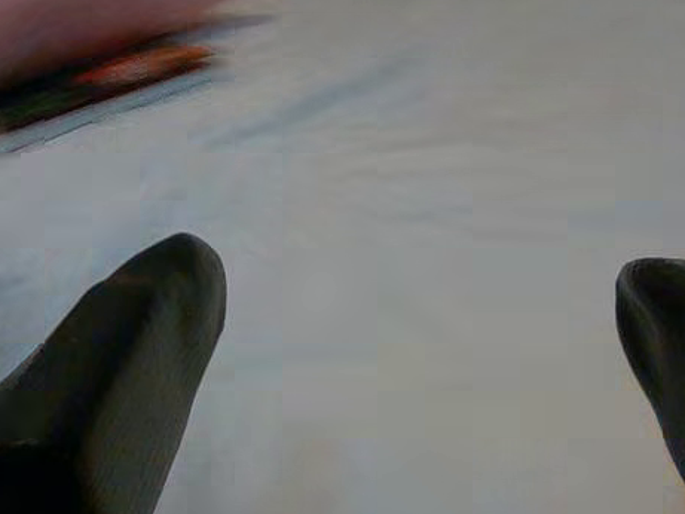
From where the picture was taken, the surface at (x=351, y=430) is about 22.9cm away.
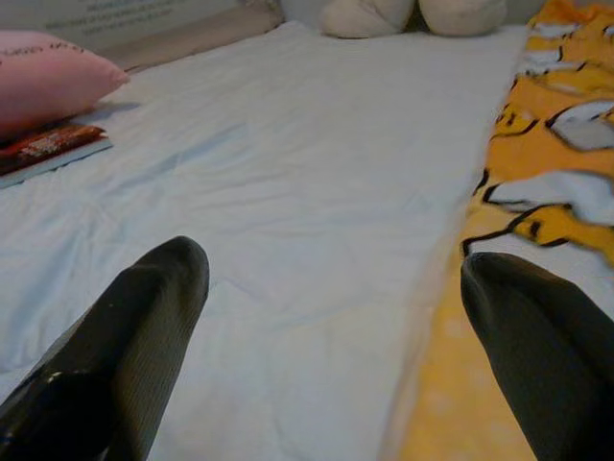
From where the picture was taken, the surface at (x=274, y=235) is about 33.5cm away.
